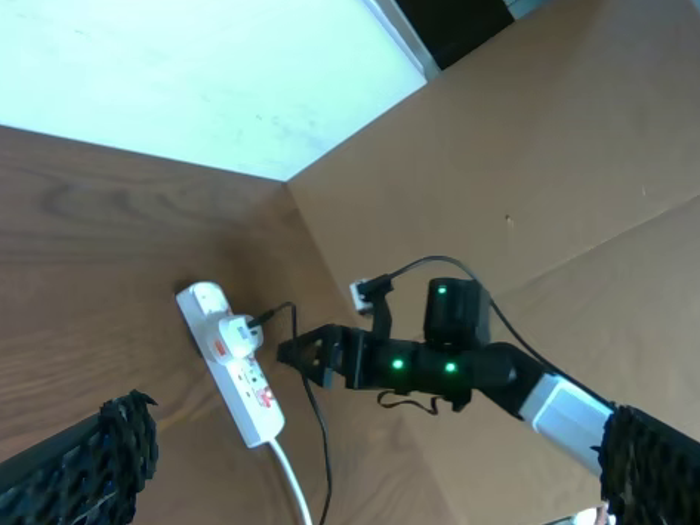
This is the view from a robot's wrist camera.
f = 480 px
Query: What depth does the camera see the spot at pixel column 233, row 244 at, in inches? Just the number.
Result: 29.0
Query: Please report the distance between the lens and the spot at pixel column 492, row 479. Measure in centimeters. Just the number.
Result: 87.4
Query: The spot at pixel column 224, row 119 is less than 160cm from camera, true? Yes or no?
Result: Yes
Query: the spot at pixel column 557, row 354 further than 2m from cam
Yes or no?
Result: No
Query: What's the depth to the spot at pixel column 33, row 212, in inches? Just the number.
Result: 18.9
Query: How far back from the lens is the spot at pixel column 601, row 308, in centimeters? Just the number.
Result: 78.8
